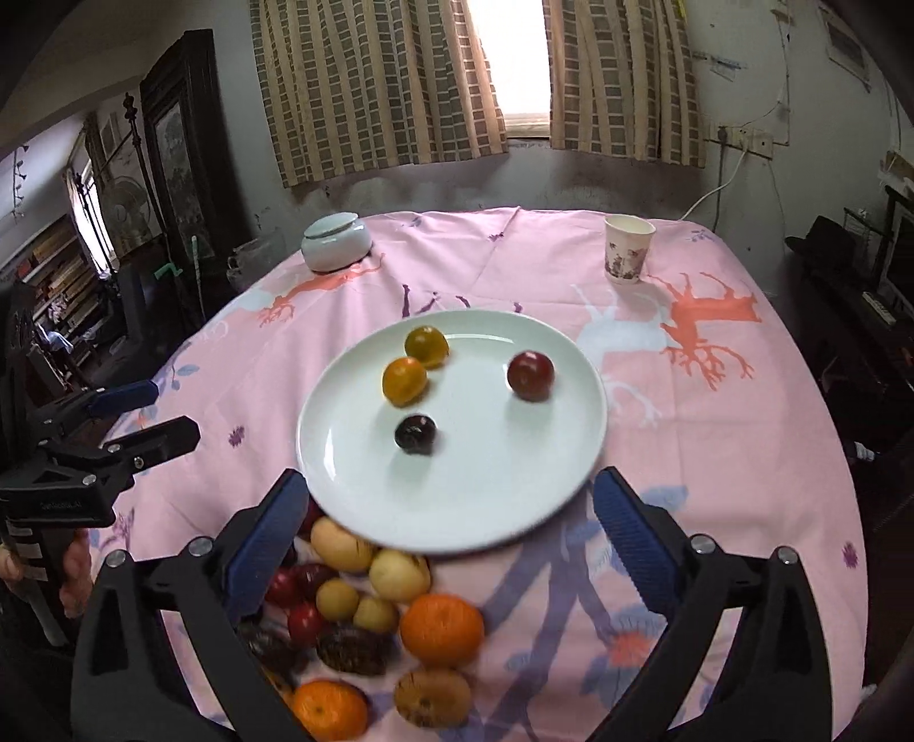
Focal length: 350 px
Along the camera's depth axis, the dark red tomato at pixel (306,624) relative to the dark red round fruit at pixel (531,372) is closer.
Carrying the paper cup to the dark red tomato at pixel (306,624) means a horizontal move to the left in the frame.
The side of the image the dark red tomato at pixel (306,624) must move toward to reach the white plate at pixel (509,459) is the right.
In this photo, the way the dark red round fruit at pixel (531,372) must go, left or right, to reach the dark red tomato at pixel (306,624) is left.
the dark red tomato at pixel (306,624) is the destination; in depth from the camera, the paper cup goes closer
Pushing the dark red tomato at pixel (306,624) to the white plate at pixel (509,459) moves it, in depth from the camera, farther
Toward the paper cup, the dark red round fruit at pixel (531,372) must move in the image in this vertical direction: up.
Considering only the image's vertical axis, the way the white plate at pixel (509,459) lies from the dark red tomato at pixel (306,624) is up.
